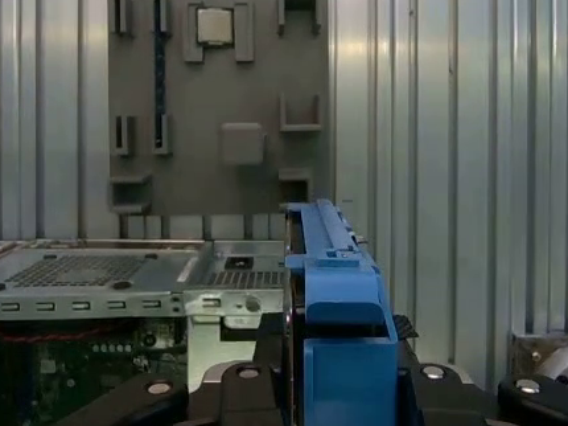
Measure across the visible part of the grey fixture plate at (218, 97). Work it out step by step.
True size ≈ 20.5 cm
Opposite edges: (108, 106), (326, 106)
Apparent size = 326 − 108 = 218 px
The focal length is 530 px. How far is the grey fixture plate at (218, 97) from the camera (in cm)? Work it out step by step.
Distance = focal length × true size ÷ apparent size = 530 × 20.5 ÷ 218 = 49.8 cm
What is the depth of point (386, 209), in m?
0.509
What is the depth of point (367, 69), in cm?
50.8
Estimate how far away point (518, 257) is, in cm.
51.3
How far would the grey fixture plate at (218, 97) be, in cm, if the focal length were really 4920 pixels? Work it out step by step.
Distance = focal length × true size ÷ apparent size = 4920 × 20.5 ÷ 218 = 462.7 cm
